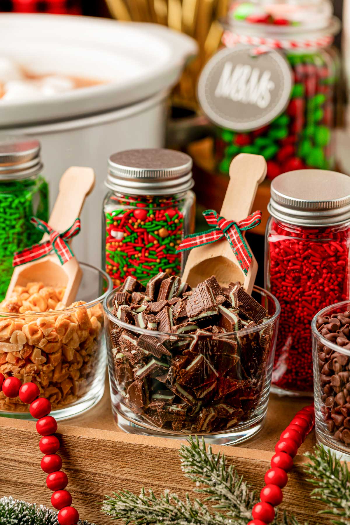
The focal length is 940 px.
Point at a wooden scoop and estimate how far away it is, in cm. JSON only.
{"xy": [234, 211], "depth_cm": 46.8}
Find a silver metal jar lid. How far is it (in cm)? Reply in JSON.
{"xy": [149, 172], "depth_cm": 46.5}
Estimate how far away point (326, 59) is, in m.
0.604
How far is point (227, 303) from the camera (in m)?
0.421
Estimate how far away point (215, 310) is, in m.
0.408
